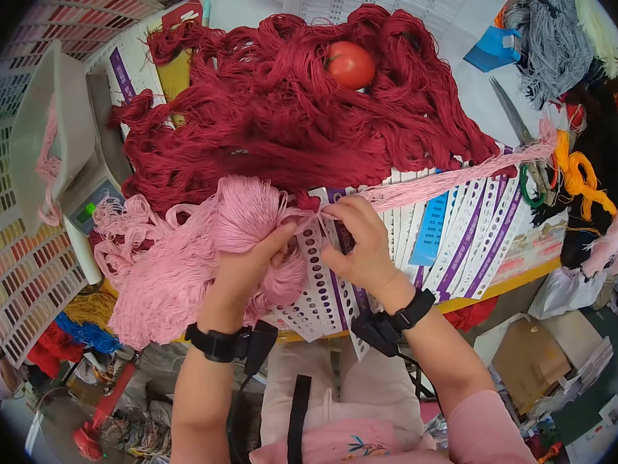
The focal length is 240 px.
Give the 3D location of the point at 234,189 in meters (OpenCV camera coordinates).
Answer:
(-0.077, -0.044, 0.235)

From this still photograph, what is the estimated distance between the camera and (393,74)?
204 millimetres

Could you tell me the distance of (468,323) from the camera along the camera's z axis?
55.1 centimetres

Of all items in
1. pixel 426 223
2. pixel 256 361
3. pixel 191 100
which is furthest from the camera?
pixel 426 223

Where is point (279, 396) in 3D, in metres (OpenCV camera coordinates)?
(-0.065, 0.341, 0.405)

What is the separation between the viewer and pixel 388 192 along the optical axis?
0.861ft

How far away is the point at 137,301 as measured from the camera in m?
0.330

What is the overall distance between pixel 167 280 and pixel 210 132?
0.729ft

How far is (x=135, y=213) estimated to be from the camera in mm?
242

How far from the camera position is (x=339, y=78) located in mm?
193

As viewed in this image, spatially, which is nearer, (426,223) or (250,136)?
(250,136)

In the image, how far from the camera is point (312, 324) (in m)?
0.373

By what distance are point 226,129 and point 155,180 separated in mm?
119

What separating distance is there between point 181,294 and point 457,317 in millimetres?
672

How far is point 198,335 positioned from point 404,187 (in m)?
0.288

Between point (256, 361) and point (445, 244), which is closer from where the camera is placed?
point (256, 361)

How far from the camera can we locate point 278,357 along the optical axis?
1.618 ft

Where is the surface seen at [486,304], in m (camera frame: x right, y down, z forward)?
(0.530, 0.217, 0.543)

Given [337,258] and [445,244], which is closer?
[337,258]

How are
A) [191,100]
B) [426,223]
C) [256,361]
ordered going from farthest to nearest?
[426,223], [256,361], [191,100]

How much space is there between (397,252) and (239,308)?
215 mm

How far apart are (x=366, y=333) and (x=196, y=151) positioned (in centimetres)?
28.7

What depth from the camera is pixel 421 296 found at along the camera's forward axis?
0.255 metres
